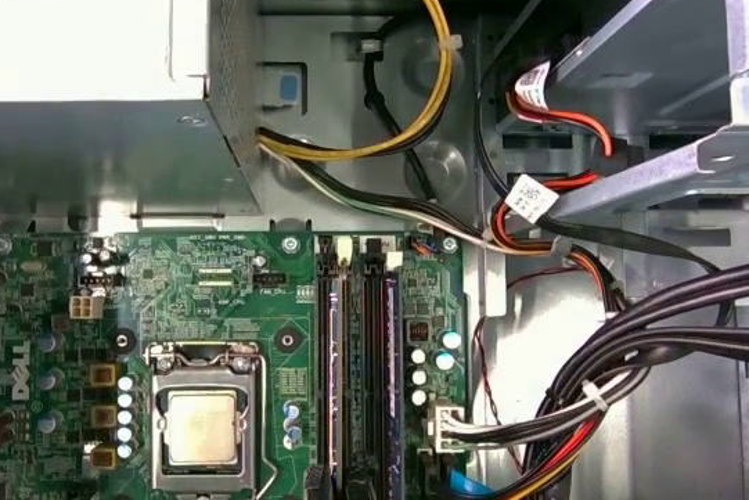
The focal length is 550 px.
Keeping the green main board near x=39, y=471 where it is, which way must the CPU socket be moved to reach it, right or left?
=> Left
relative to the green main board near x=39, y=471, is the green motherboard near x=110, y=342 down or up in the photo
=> Up
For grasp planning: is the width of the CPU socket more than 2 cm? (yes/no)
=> Yes
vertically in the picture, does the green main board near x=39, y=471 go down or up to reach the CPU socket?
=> Up
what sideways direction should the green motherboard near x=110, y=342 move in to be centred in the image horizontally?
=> Right
